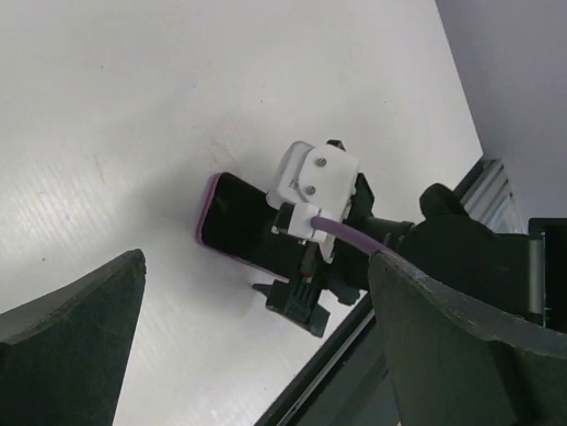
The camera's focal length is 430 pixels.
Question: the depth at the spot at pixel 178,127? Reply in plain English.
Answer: About 366 mm.

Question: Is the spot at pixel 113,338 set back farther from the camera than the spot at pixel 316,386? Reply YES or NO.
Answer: NO

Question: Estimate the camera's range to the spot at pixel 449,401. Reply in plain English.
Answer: Depth: 88 mm.

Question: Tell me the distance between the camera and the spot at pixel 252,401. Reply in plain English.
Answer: Depth: 404 mm.

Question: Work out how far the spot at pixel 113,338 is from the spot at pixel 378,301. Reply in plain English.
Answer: They're about 81 mm apart.

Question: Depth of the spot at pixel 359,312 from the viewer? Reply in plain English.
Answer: Somewhere near 520 mm.

